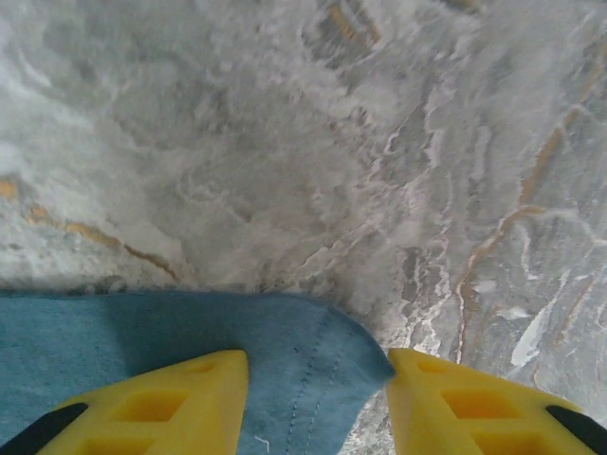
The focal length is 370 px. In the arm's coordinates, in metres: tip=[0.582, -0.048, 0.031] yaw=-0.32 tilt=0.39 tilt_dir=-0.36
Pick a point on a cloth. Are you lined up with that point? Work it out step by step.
Cloth: at (317, 365)
Where the gripper would land: (310, 363)
Error right in the picture ≈ 0.002 m
Error up in the picture ≈ -0.002 m
Picture right, in the arm's axes = (cos(yaw), sin(yaw)) = (cos(-0.32), sin(-0.32)) = (0.949, -0.315)
Picture up, in the arm's axes = (-sin(yaw), cos(yaw)) = (0.315, 0.949)
Move = error right * picture right + error up * picture up = 0.002 * (0.949, -0.315) + (-0.002) * (0.315, 0.949) = (0.001, -0.003) m
Goal = tip + move = (0.582, -0.048) + (0.001, -0.003) = (0.583, -0.051) m
Distance to move = sqrt(0.001^2 + (-0.003)^2) = 0.003 m
Lined up (within 0.02 m)? 0.003 < 0.02, so yes
